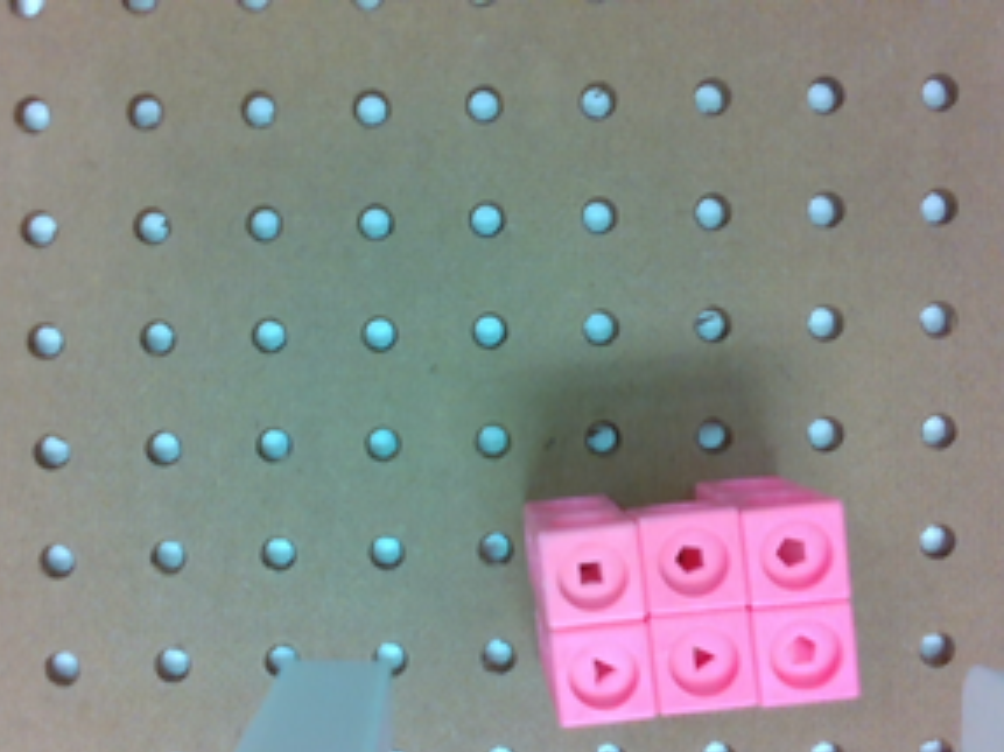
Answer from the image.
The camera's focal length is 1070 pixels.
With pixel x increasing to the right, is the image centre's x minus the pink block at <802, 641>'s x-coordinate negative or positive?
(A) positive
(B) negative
B
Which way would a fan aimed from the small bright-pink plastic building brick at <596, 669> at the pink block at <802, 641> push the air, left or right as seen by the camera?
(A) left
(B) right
B
